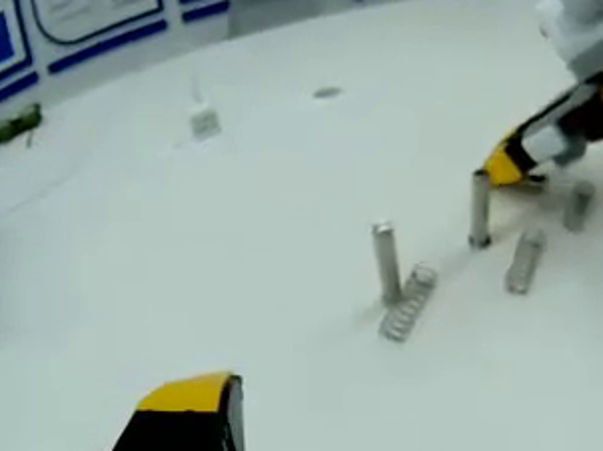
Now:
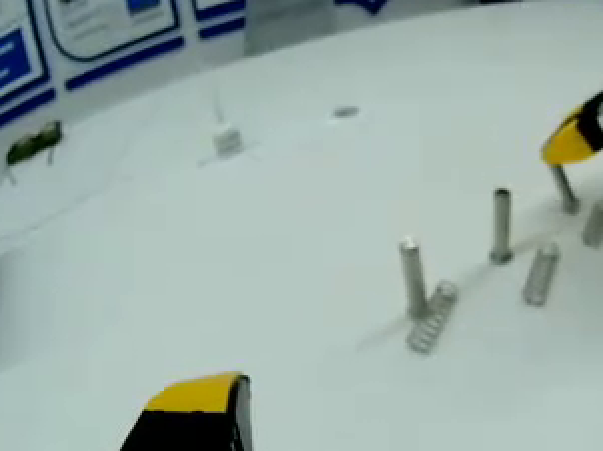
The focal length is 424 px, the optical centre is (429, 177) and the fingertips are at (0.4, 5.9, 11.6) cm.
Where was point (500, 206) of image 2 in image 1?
[478, 188]
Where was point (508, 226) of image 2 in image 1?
[486, 209]
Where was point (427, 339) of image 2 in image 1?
[401, 327]
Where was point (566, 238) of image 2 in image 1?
[548, 223]
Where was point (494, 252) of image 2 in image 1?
[472, 236]
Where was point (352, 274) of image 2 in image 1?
[326, 258]
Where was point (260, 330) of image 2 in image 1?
[239, 318]
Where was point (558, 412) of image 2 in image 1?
[542, 405]
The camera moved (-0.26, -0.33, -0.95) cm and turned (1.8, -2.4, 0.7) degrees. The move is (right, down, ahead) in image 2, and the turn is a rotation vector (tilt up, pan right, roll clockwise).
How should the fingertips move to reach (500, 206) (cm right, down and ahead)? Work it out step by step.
Same point in image 1: (478, 188)
Lens distortion: small
With the camera's turn undone = (478, 188) rotated by (-1.8, 2.4, -0.7) degrees = (496, 201)
Shift in y = 201 - 206 = -5 px, too small to triangulate
Depth ≈ 27.8 cm
Right of the camera = (x - centre x) × depth / focal length = (500 - 429) × 27.8 / 424 = 4.7 cm
Down from the camera = (y - centre y) × depth / focal length = (206 - 177) × 27.8 / 424 = 1.9 cm
Offset = (right, down, depth) - fingertips = (4.7, 1.9, 27.8) - (0.4, 5.9, 11.6) = (4.3, -4.0, 16.2) cm
Between the fingers? no
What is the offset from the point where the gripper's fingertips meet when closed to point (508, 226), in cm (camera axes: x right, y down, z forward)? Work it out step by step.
Same point in image 1: (486, 209)
Lens distortion: small
With the camera's turn undone = (486, 209) rotated by (-1.8, 2.4, -0.7) degrees = (505, 222)
Shift in y = 222 - 226 = -4 px, too small to triangulate
Depth ≈ 28.8 cm
Right of the camera = (x - centre x) × depth / focal length = (508 - 429) × 28.8 / 424 = 5.4 cm
Down from the camera = (y - centre y) × depth / focal length = (226 - 177) × 28.8 / 424 = 3.3 cm
Offset = (right, down, depth) - fingertips = (5.4, 3.3, 28.8) - (0.4, 5.9, 11.6) = (5.0, -2.6, 17.2) cm
Between the fingers? no
